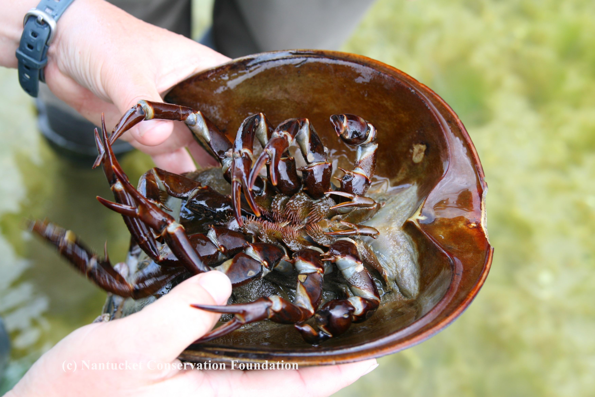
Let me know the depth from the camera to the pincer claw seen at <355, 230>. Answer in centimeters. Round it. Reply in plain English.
The pincer claw seen at <355, 230> appears at a camera distance of 31 centimeters.
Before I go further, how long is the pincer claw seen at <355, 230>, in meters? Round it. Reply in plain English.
In real life, the pincer claw seen at <355, 230> is about 0.03 meters long.
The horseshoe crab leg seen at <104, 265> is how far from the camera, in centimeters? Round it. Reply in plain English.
The estimated depth of the horseshoe crab leg seen at <104, 265> from the camera is 28 centimeters.
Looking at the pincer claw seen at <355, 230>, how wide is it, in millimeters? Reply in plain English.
To grasp the pincer claw seen at <355, 230>, the gripper must open about 6 millimeters.
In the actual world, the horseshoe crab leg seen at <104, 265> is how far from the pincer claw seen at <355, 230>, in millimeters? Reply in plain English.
The direct distance between the horseshoe crab leg seen at <104, 265> and the pincer claw seen at <355, 230> works out to 137 millimeters.
